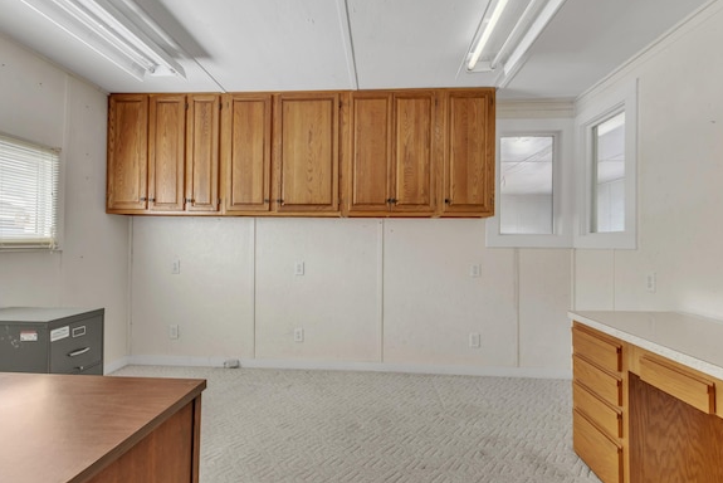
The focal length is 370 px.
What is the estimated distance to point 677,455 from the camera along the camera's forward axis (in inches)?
66.9

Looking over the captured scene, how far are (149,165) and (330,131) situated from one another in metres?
1.68

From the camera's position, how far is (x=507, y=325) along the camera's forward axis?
11.4 feet

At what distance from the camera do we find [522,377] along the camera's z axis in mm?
3414

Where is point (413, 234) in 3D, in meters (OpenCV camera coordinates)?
(0.49, -0.07, 3.51)

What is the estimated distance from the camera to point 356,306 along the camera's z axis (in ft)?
11.6

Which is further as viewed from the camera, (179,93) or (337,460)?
(179,93)

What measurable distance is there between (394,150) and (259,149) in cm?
119

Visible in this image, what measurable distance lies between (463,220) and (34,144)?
11.2 feet

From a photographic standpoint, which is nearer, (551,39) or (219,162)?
(551,39)

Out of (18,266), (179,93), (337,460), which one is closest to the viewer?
(337,460)

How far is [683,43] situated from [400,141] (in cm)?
187

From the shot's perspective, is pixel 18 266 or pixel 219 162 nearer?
pixel 18 266

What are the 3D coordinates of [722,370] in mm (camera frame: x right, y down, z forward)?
(1203, 430, 1252)

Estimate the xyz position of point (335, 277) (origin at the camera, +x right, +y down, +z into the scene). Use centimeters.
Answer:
(-26, 35, 356)

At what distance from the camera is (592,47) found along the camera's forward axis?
2.47 metres

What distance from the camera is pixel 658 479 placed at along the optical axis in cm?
172

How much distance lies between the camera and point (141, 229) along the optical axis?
3.62 metres

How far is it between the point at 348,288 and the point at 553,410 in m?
1.91

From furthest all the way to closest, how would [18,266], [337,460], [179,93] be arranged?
[179,93]
[18,266]
[337,460]

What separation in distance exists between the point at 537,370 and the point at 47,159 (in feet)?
14.4

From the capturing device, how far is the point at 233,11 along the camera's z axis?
2136 millimetres

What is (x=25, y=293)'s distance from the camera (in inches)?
100.0
